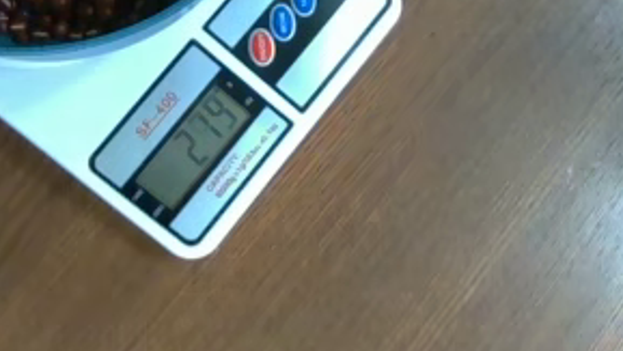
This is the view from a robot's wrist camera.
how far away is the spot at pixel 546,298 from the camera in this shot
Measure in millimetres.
325
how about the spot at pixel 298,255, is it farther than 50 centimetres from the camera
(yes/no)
no
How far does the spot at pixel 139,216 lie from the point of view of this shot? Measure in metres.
0.286
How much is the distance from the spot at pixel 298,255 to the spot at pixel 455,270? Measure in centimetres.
7.3
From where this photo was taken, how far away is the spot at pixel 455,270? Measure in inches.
12.6
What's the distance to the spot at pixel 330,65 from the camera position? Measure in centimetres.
30.5
